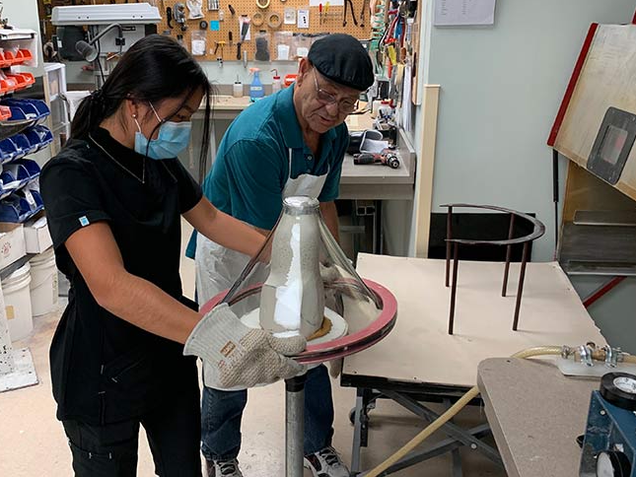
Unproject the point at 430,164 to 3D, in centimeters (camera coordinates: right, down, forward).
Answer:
(38, -25, 214)

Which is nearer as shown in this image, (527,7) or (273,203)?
(273,203)

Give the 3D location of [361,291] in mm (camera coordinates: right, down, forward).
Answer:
(88, 107, 1296)

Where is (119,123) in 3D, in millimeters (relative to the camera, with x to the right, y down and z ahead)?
(-388, -225, 1200)

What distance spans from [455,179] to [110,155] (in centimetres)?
130

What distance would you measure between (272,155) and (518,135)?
3.02ft

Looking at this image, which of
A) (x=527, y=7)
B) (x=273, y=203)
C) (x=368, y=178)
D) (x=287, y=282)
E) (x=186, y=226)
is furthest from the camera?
(x=186, y=226)

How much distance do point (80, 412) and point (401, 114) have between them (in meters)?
2.03

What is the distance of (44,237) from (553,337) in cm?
229

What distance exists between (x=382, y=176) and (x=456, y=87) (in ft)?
1.50

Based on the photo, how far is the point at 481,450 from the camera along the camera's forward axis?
1.85 meters

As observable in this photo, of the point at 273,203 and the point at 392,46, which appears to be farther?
the point at 392,46

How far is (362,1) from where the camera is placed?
15.8ft

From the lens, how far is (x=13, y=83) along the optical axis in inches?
111

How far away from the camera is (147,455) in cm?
218

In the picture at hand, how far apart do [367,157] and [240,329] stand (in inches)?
67.9

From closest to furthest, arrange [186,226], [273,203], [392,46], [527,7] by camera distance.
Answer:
1. [273,203]
2. [527,7]
3. [392,46]
4. [186,226]

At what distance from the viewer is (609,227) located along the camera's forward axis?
2.10 meters

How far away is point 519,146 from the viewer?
2111mm

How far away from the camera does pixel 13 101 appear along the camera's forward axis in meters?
2.94

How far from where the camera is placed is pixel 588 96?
191 cm

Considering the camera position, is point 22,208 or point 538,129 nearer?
point 538,129

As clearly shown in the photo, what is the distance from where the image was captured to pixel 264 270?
1.27 metres
